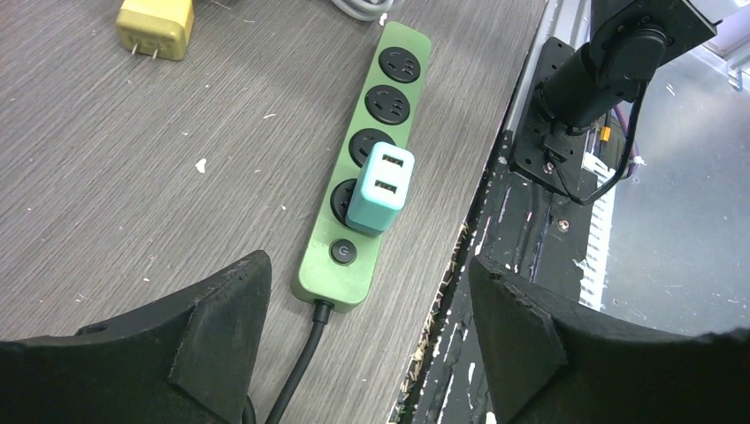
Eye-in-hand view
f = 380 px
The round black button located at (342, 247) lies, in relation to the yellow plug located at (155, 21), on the right side of it in the image.
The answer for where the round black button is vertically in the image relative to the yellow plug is down.
